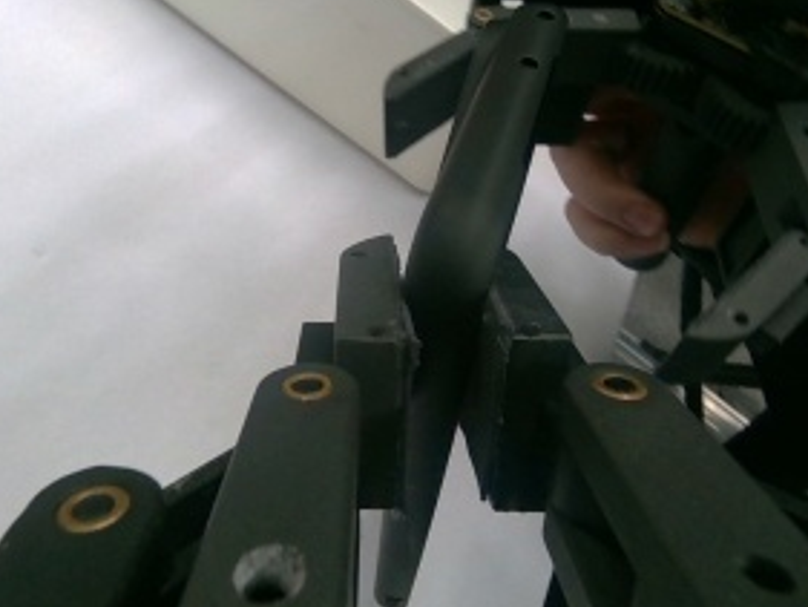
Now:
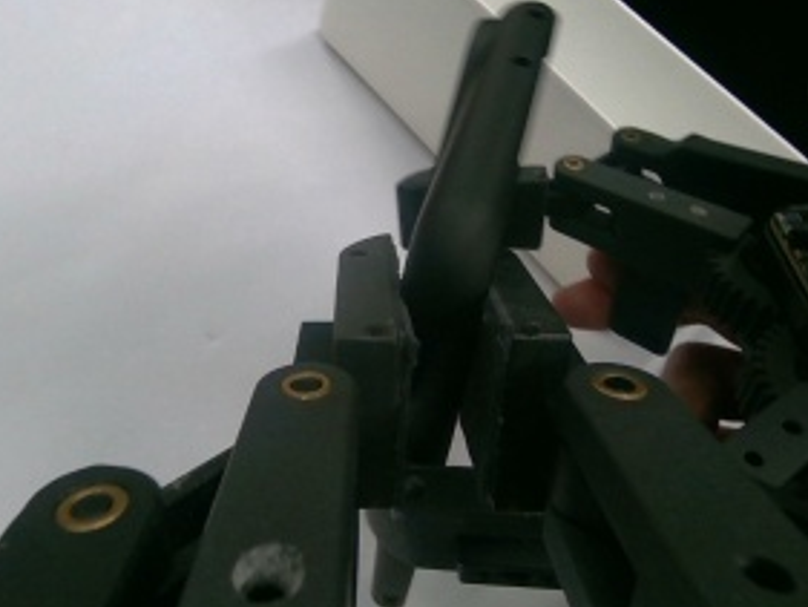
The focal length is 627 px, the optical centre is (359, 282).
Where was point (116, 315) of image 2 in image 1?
out of view
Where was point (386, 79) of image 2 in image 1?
out of view
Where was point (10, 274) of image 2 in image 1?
out of view
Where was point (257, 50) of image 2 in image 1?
out of view
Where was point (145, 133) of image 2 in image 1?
out of view
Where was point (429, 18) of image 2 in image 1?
out of view
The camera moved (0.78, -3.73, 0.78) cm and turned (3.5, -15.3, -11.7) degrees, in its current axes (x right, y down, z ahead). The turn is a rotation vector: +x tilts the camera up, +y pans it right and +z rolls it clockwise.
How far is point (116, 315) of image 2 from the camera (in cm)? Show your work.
In image 1: out of view, so can't triangulate
Depth ~ 25.9 cm
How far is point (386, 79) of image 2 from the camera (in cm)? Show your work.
In image 1: out of view, so can't triangulate
Depth ~ 36.3 cm
